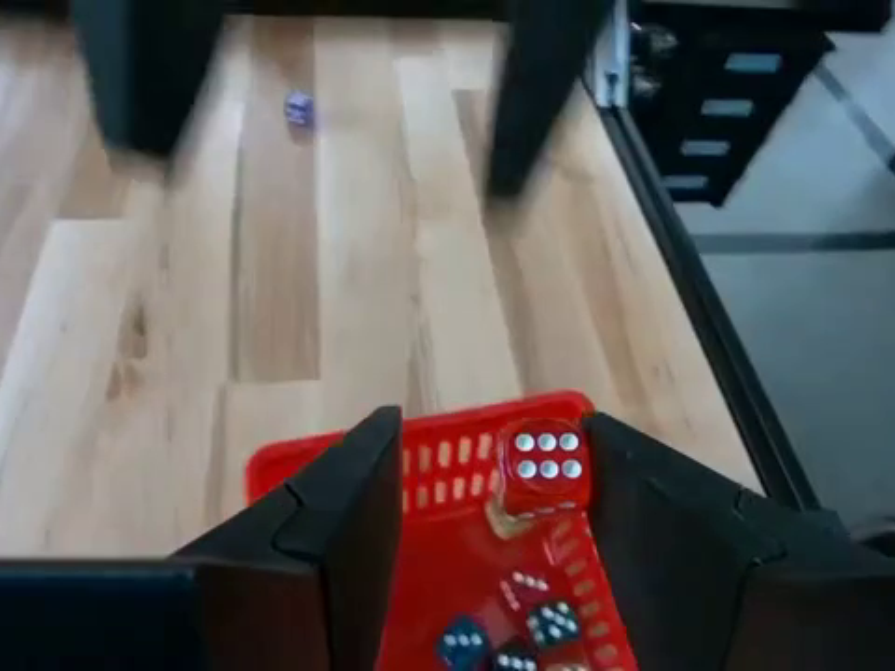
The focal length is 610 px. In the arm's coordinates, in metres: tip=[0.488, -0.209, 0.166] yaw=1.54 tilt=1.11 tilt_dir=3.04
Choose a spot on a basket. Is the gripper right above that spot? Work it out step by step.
Basket: at (455, 560)
Where the gripper would land: (492, 445)
Offset right in the picture ≈ 0.015 m (measured in the arm's xy plane; from this camera angle, the point appears left of the landing spot)
Offset up in the picture ≈ 0.032 m (measured in the arm's xy plane; from this camera angle, the point appears below the landing spot)
Picture right, in the arm's axes = (cos(yaw), sin(yaw)) = (cos(1.54), sin(1.54)) = (0.031, 1.000)
Picture up, in the arm's axes = (-sin(yaw), cos(yaw)) = (-1.000, 0.031)
Move = offset right × picture right + offset up × picture up = 0.015 × (0.031, 1.000) + 0.032 × (-1.000, 0.031) = (-0.032, 0.016) m
Goal = tip + move = (0.488, -0.209) + (-0.032, 0.016) = (0.456, -0.193) m
Distance to move = √((-0.032)² + 0.016²) = 0.036 m
Lined up (within 0.02 m)? 0.036 ≥ 0.02, so no
